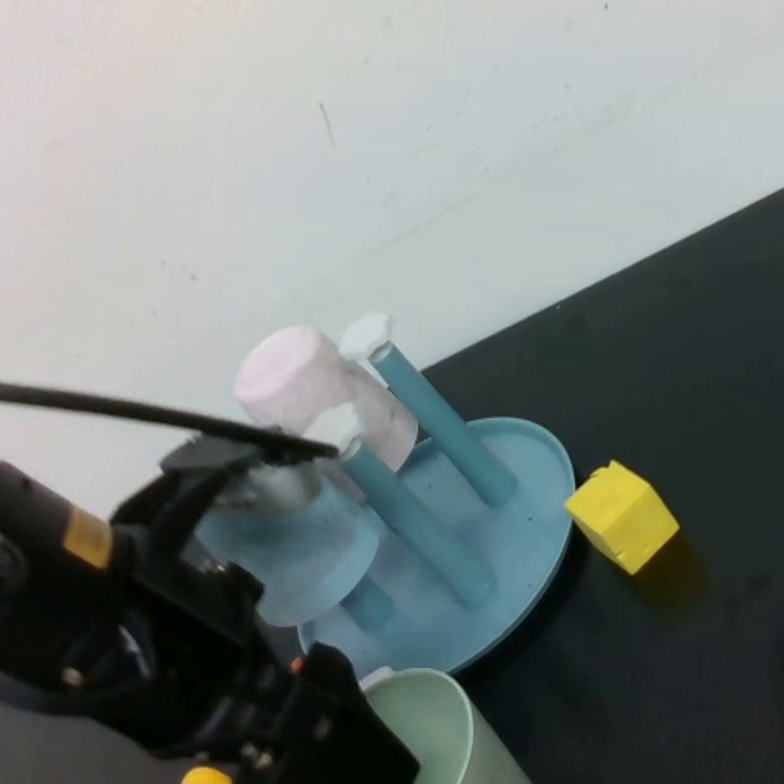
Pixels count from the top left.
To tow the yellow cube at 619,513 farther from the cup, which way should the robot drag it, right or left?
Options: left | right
right
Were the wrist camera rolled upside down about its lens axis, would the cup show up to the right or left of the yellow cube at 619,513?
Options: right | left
right
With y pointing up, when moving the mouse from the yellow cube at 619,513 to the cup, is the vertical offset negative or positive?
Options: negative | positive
negative
